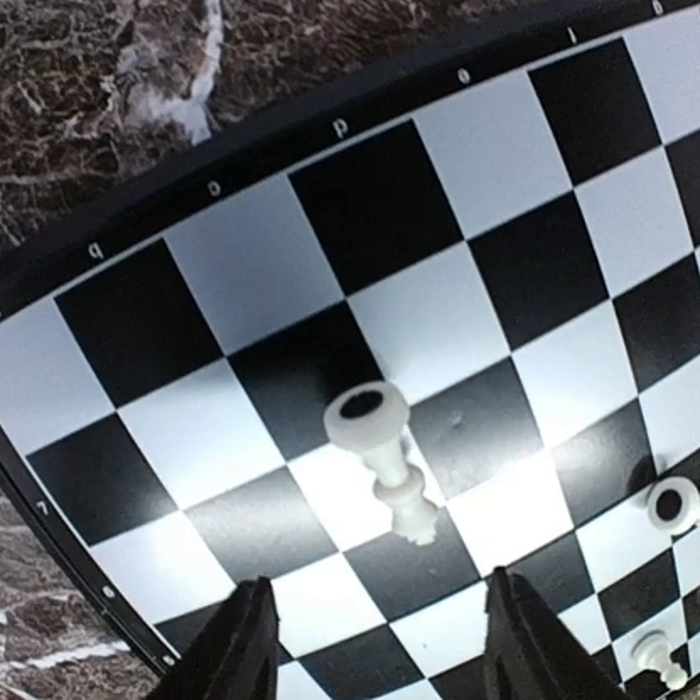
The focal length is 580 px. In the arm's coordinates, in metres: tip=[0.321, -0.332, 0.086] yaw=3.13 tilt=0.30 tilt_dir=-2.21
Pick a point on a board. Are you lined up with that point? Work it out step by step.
Board: at (557, 223)
Spot straight below the gripper: (342, 474)
Offset right in the image: about 0.055 m
Offset up in the image: about 0.063 m
Image right, in the arm's axes = (cos(yaw), sin(yaw)) = (cos(3.13), sin(3.13)) = (-1.000, 0.012)
Image up, in the arm's axes = (-sin(yaw), cos(yaw)) = (-0.012, -1.000)
Move = offset right * image right + offset up * image up = 0.055 * (-1.000, 0.012) + 0.063 * (-0.012, -1.000) = (-0.056, -0.062) m
Goal = tip + move = (0.321, -0.332) + (-0.056, -0.062) = (0.265, -0.394) m
Distance to move = sqrt((-0.056)^2 + (-0.062)^2) = 0.084 m
Lined up (within 0.02 m)? 0.084 >= 0.02, so no
